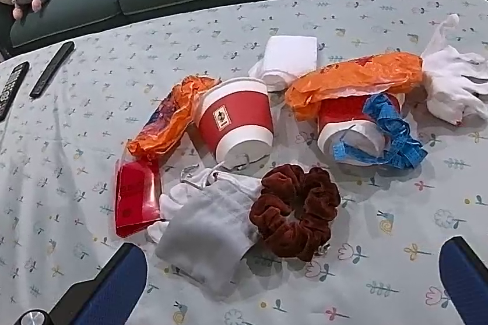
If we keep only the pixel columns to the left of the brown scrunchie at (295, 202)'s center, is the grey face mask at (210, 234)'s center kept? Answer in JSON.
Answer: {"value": "yes"}
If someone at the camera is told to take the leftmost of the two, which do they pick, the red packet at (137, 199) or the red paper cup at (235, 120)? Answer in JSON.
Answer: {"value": "the red packet"}
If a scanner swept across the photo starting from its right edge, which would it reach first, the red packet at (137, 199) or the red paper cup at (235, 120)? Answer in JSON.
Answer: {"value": "the red paper cup"}
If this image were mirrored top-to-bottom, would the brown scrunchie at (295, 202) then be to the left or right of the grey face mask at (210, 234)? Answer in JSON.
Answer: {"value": "right"}
